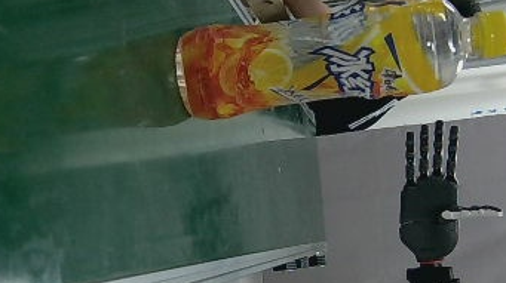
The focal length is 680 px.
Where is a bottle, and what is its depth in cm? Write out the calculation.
Pixel: (401, 46)
Edge pixels: (338, 11), (348, 95)
Size in the image = sqrt((348 - 338)^2 + (95 - 11)^2) = 85 px
Actual size: about 5.9 cm
Depth = focal length * actual size / size in the image = 680 * 5.9 / 85 = 47.2 cm
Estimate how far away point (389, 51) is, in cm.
45.7
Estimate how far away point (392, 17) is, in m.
0.46
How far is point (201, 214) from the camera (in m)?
0.48
